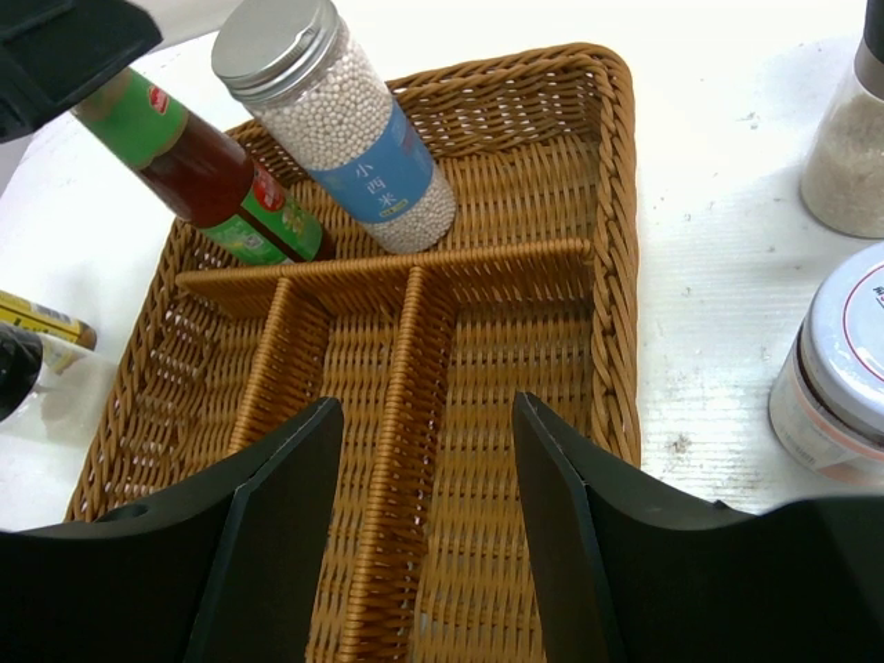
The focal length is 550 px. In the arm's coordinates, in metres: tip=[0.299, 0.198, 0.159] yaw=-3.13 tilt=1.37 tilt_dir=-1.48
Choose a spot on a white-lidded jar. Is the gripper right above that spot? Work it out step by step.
White-lidded jar: at (843, 366)
Going straight down, the gripper lands at: (544, 496)
Gap right in the picture: about 0.110 m
Gap up in the picture: about 0.011 m
Picture right, in the arm's axes = (cos(yaw), sin(yaw)) = (cos(-3.13), sin(-3.13)) = (-1.000, -0.012)
Picture up, in the arm's axes = (-sin(yaw), cos(yaw)) = (0.012, -1.000)
Move = gap right * picture right + gap up * picture up = 0.110 * (-1.000, -0.012) + 0.011 * (0.012, -1.000) = (-0.110, -0.012) m
Goal = tip + move = (0.299, 0.198) + (-0.110, -0.012) = (0.189, 0.186) m
Distance to move = sqrt((-0.110)^2 + (-0.012)^2) = 0.111 m
Lined up (within 0.02 m)? 0.111 >= 0.02, so no
